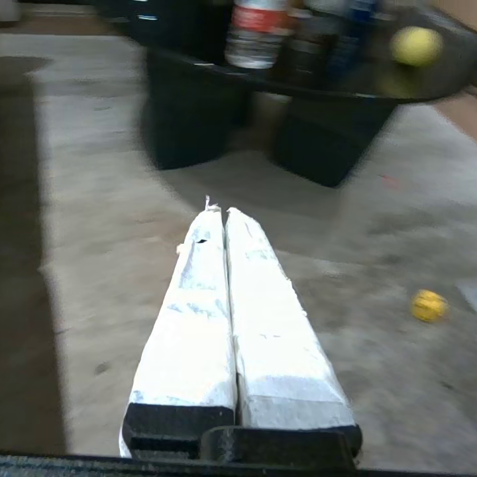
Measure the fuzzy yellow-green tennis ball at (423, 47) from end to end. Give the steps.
Real size ≈ 8.8 cm
Edges: (392, 42), (441, 50)
Size in pixels = √((441 − 392)² + (50 − 42)²) = 50 px
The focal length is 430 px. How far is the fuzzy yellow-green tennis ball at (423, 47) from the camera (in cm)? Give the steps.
Depth = focal length × real size / size in pixels = 430 × 8.8 / 50 = 75.7 cm
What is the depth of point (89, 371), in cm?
76.7
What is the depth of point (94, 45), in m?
1.69
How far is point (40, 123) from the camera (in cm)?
127.3
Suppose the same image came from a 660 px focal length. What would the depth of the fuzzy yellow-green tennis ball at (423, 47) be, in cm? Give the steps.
Depth = focal length × real size / size in pixels = 660 × 8.8 / 50 = 116.2 cm
